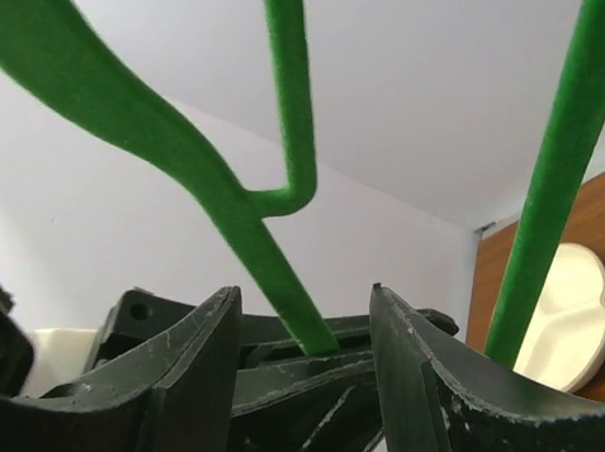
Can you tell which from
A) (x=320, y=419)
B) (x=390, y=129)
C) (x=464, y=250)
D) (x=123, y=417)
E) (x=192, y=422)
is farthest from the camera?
(x=464, y=250)

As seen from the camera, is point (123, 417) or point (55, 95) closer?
point (123, 417)

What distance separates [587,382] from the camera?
56.5 centimetres

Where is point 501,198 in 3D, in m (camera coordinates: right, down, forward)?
(0.348, -0.049, 0.868)

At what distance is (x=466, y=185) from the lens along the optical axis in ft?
2.847

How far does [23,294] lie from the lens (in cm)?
70.9

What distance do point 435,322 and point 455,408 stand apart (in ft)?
0.331

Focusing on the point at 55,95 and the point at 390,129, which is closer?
the point at 55,95

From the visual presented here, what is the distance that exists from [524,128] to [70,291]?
2.308 feet

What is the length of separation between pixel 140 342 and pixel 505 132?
2.263 feet

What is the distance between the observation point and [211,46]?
0.757 metres

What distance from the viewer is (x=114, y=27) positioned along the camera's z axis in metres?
0.780

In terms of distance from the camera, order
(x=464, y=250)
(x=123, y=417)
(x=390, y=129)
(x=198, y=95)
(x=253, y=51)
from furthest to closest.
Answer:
(x=464, y=250)
(x=198, y=95)
(x=390, y=129)
(x=253, y=51)
(x=123, y=417)

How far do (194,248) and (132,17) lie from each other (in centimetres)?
36.2

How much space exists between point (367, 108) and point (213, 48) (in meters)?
0.250

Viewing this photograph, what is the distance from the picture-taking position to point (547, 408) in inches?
1.56

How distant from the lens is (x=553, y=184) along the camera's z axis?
121mm

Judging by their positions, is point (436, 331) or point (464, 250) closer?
point (436, 331)

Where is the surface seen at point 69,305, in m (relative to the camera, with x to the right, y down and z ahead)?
(-0.339, 0.116, 0.722)

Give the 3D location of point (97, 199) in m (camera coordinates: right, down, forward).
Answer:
(-0.323, -0.042, 0.787)

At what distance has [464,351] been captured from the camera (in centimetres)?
9.4

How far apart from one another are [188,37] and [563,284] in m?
0.636

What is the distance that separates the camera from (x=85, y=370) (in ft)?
0.594
